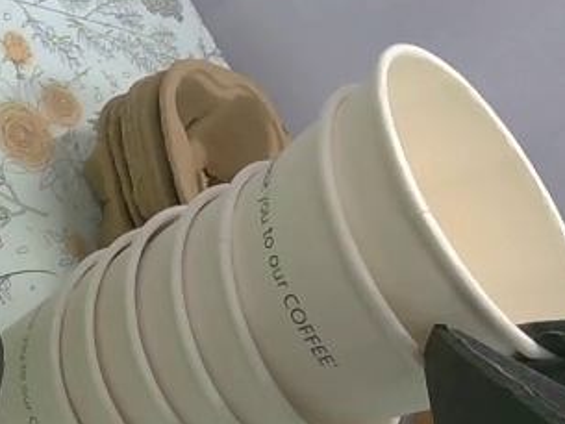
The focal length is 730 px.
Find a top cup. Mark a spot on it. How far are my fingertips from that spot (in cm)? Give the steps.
Where the fingertips would meet: at (212, 344), depth ~ 14.9 cm
Top cup: at (449, 180), depth ~ 20.8 cm
Forward = object depth - fingertip depth = 20.8 - 14.9 = 5.9 cm
Right of the fingertips ~ 6.7 cm
Down from the fingertips ~ -4.0 cm
Total distance = sqrt(forward**2 + right**2 + down**2) = sqrt(5.9**2 + 6.7**2 + (-4.0)**2) = 9.8 cm
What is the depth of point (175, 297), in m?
0.182
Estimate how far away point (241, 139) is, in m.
0.418
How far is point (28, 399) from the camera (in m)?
0.229
